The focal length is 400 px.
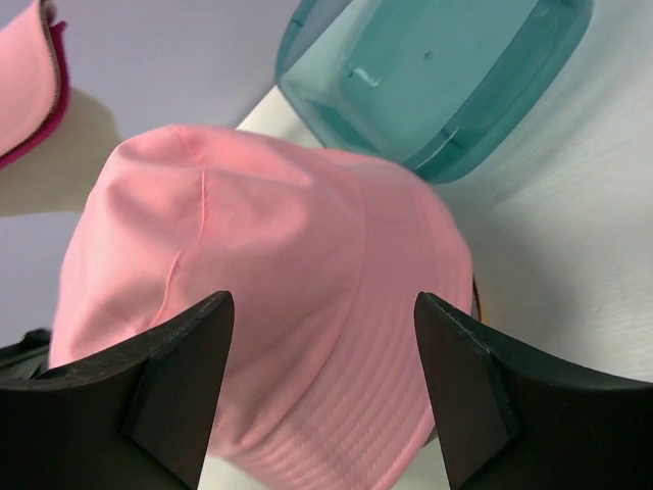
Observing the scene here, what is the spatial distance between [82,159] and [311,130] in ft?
0.867

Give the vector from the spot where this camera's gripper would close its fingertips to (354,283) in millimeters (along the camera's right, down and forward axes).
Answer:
(18, 2, 57)

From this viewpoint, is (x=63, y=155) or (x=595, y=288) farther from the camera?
(x=63, y=155)

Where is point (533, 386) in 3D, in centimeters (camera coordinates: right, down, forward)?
(3.4, 2.4, 6.6)

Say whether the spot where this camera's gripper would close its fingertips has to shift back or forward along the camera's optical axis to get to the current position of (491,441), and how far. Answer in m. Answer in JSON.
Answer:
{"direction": "back", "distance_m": 0.068}

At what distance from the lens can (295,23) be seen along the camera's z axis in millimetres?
519

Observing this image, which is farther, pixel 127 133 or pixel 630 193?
pixel 127 133

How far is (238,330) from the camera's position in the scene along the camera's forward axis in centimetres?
17.2

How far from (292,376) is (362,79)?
42.9 centimetres

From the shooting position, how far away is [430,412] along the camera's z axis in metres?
0.194

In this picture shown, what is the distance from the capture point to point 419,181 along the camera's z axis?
250 millimetres

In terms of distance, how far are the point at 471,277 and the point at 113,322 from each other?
0.184m

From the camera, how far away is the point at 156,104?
751 millimetres

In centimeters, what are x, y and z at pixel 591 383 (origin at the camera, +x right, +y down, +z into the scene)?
(4.2, 2.2, 6.3)

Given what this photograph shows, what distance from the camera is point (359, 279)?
0.208 m

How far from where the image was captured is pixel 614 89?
27.5 cm

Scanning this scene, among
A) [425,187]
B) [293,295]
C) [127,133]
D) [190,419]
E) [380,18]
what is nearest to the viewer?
[190,419]

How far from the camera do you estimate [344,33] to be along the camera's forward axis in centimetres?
55.1

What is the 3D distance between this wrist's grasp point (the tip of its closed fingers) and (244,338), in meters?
0.046

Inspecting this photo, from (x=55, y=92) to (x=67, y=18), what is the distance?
31.9cm

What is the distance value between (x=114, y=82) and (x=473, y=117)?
66.4cm

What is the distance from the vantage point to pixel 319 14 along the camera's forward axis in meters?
0.522

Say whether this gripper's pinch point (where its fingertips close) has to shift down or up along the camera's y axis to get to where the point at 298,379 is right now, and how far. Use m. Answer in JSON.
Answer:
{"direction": "down", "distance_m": 0.043}

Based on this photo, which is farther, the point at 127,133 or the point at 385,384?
the point at 127,133

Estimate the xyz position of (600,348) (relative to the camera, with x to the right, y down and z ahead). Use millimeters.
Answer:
(170, 65, 245)

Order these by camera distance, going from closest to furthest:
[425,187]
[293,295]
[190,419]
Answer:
1. [190,419]
2. [293,295]
3. [425,187]

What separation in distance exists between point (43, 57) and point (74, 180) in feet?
0.456
